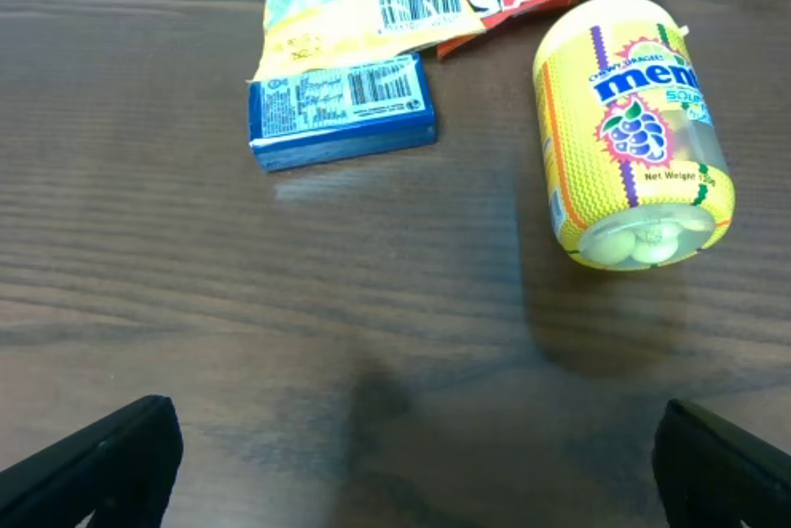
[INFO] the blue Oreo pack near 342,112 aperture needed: 3.9 centimeters.
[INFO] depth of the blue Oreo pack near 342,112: 21.4 centimeters.
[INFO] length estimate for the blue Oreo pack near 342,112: 7.6 centimeters.
